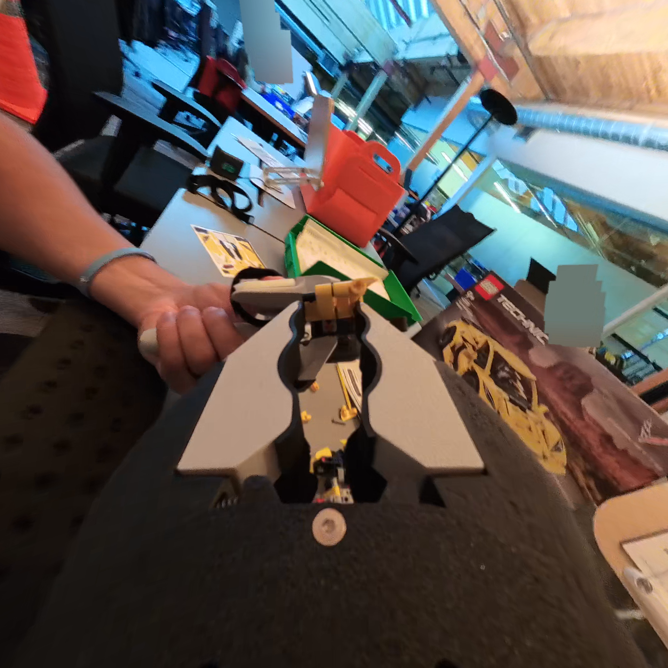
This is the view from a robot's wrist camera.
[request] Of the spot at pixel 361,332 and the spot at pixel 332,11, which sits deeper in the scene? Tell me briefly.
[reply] The spot at pixel 332,11.
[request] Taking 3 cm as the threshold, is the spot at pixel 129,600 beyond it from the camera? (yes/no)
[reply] yes
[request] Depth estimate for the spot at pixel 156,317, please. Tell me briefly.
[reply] About 22.8 cm from the camera.
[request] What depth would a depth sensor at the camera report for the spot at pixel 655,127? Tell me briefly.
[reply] It's 258.2 cm away.
